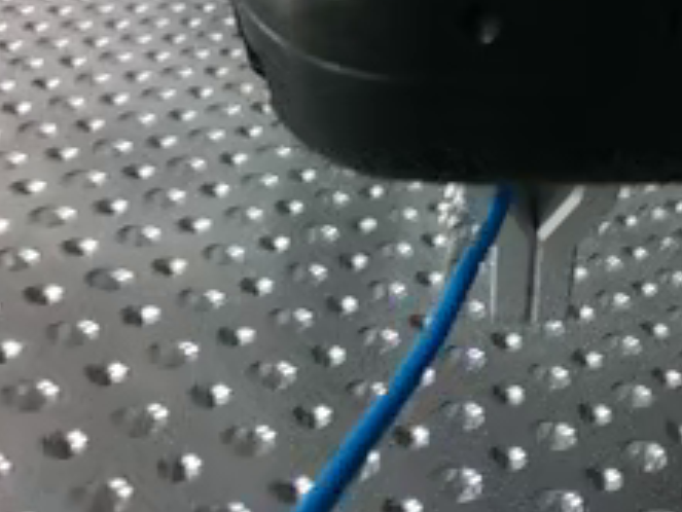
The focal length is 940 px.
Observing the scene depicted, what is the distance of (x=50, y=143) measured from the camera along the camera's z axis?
26.2 centimetres

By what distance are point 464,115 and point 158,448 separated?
107 millimetres

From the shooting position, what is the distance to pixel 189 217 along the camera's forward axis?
24.3 cm

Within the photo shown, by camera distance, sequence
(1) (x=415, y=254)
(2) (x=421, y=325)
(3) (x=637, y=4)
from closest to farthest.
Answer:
(3) (x=637, y=4), (2) (x=421, y=325), (1) (x=415, y=254)

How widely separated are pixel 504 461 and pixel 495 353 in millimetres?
35

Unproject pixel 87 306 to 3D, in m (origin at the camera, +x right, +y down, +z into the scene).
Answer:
(-0.052, 0.011, 0.205)

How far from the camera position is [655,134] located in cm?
8.7

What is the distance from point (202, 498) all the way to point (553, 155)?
0.331ft

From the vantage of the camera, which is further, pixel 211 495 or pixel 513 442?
pixel 513 442

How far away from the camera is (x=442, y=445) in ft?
0.609

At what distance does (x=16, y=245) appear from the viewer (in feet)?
0.722

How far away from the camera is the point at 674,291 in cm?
25.3

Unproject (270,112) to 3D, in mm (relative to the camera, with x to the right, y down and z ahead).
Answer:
(-22, -46, 306)

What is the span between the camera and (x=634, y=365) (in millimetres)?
220

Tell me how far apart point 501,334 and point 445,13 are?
0.150 metres

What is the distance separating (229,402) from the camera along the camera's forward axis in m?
0.187

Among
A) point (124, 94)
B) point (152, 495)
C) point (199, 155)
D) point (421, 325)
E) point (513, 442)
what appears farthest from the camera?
point (124, 94)

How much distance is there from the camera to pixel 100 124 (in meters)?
0.278

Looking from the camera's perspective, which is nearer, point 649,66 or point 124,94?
point 649,66

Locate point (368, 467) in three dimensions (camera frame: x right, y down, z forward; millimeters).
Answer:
(5, 39, 175)

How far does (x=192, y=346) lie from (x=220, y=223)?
5.1 centimetres

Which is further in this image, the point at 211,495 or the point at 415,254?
the point at 415,254
